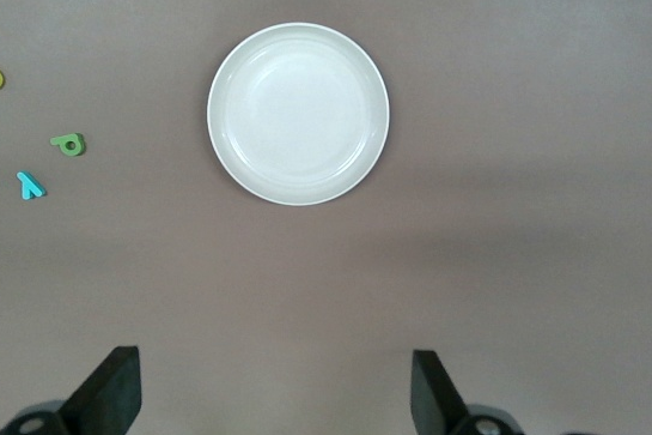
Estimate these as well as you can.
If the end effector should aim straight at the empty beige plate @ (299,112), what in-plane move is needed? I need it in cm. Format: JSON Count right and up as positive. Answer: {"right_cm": 0, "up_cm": 11}
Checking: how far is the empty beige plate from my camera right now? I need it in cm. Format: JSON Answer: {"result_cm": 52}
